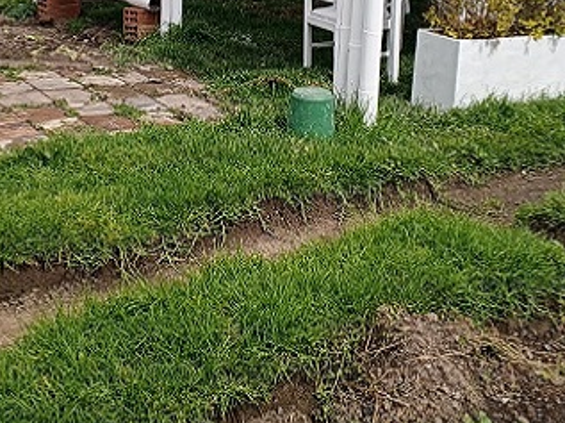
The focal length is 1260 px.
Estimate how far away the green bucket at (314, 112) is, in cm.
664.8
